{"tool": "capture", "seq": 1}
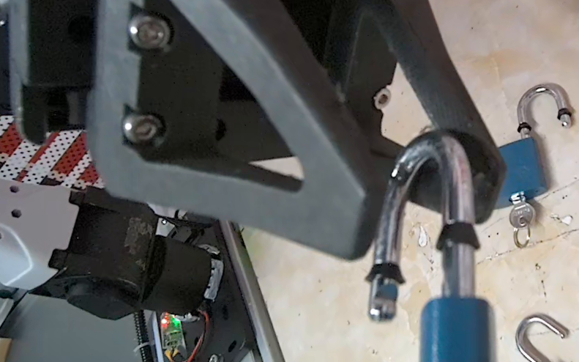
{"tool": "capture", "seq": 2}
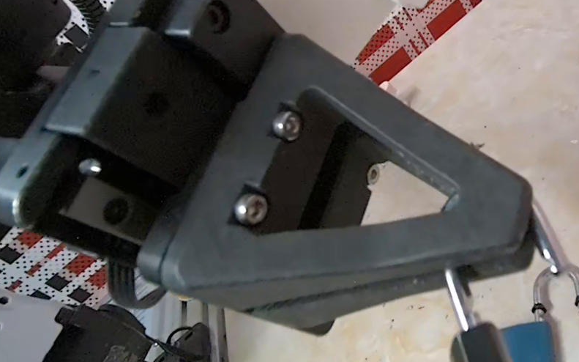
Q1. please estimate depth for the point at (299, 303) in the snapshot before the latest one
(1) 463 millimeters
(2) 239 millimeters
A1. (1)

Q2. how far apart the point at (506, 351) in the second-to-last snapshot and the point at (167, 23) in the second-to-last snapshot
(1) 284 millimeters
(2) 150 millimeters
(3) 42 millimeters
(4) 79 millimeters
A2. (1)

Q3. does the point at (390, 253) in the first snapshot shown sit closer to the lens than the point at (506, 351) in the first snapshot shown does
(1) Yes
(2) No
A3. (1)

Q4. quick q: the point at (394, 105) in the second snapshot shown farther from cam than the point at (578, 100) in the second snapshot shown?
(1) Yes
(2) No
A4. (2)

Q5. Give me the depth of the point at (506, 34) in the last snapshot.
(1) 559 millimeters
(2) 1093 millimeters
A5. (1)

